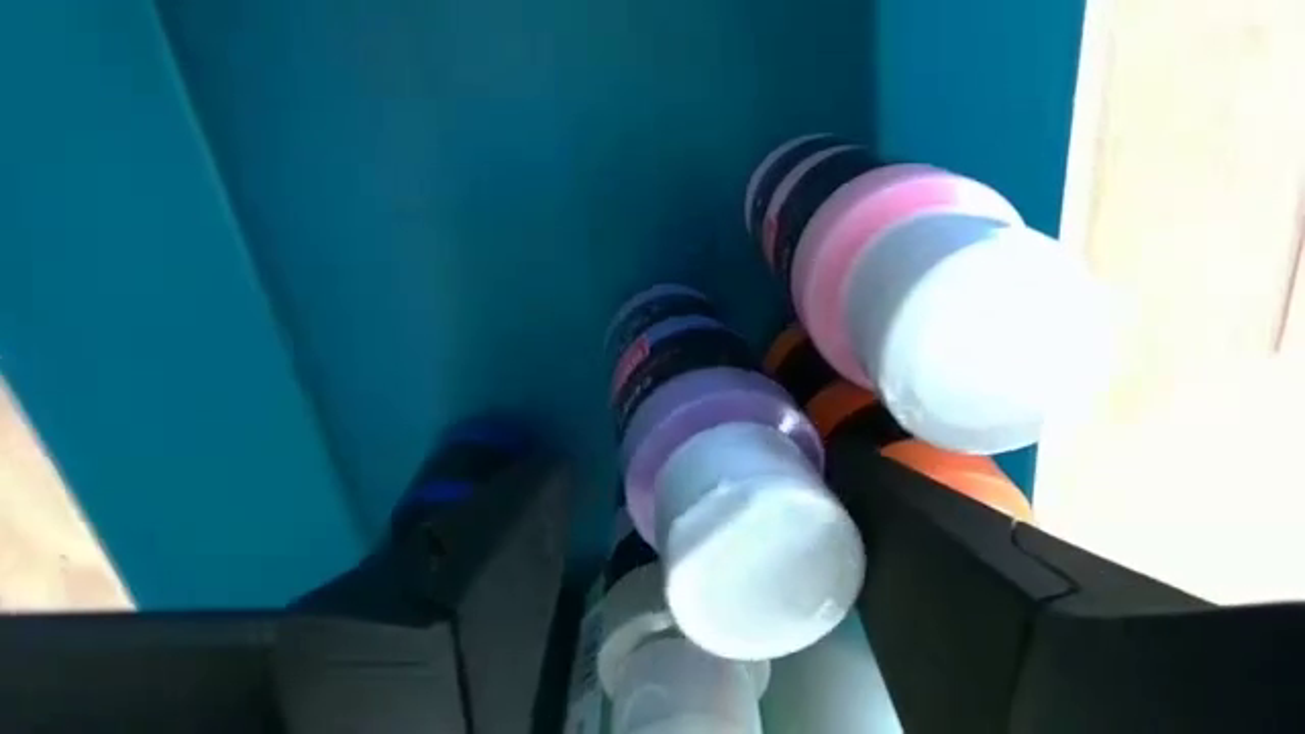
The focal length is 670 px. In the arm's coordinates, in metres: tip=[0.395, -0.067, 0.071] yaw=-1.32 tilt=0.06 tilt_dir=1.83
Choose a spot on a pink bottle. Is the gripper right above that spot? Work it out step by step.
Pink bottle: pixel (896, 257)
Spot straight below the gripper: (713, 475)
Error right in the image ~ 0.021 m
Error up in the image ~ 0.039 m
Image right, in the arm's axes = (cos(yaw), sin(yaw)) = (cos(-1.32), sin(-1.32)) = (0.248, -0.969)
Image up, in the arm's axes = (-sin(yaw), cos(yaw)) = (0.969, 0.248)
Move = error right * image right + error up * image up = 0.021 * (0.248, -0.969) + 0.039 * (0.969, 0.248) = (0.043, -0.011) m
New position = tip + move = (0.395, -0.067) + (0.043, -0.011) = (0.438, -0.078) m
Length of the move = sqrt(0.043**2 + (-0.011)**2) = 0.044 m
Lined up (within 0.02 m)? 0.044 >= 0.02, so no
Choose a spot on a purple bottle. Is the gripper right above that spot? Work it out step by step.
Purple bottle: pixel (718, 474)
Spot straight below the gripper: (713, 475)
Error right in the image ~ -0.001 m
Error up in the image ~ 0.014 m
Image right, in the arm's axes = (cos(yaw), sin(yaw)) = (cos(-1.32), sin(-1.32)) = (0.248, -0.969)
Image up, in the arm's axes = (-sin(yaw), cos(yaw)) = (0.969, 0.248)
Move = error right * image right + error up * image up = -0.001 * (0.248, -0.969) + 0.014 * (0.969, 0.248) = (0.013, 0.004) m
New position = tip + move = (0.395, -0.067) + (0.013, 0.004) = (0.408, -0.063) m
Length of the move = sqrt(0.013**2 + 0.004**2) = 0.014 m
Lined up (within 0.02 m)? 0.014 < 0.02, so yes
